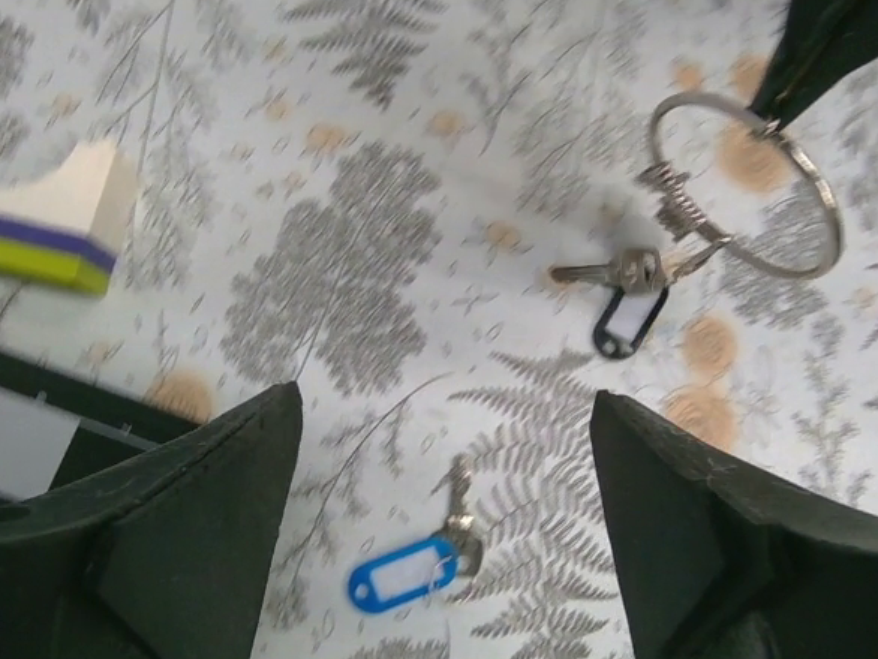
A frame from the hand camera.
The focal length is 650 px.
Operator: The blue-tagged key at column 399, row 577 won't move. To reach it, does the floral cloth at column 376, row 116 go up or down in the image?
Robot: Down.
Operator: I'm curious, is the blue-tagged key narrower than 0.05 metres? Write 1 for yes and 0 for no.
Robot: 1
